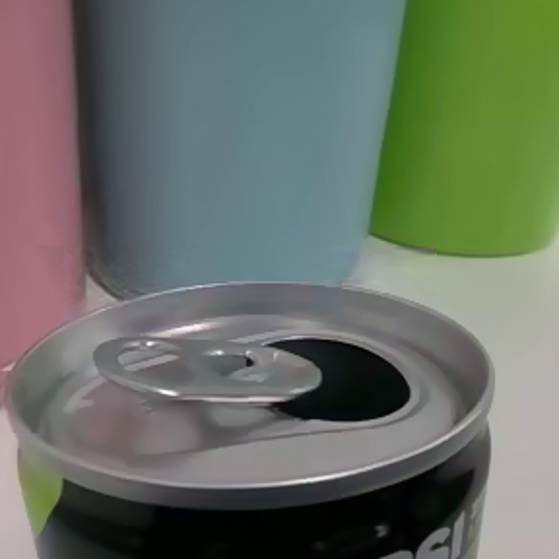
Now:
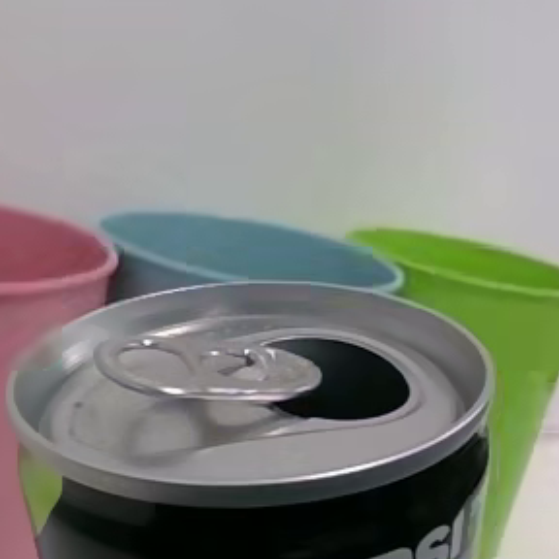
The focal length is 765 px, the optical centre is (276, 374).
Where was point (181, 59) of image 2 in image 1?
out of view
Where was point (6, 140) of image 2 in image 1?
out of view
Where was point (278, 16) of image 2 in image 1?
out of view
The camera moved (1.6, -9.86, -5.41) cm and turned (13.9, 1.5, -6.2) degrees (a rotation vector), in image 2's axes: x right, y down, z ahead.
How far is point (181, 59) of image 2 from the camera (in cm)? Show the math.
Same point in image 1: out of view, so can't triangulate
Depth by eye ~ 43.9 cm
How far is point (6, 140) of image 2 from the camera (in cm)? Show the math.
Same point in image 1: out of view, so can't triangulate
Depth by eye ~ 40.7 cm
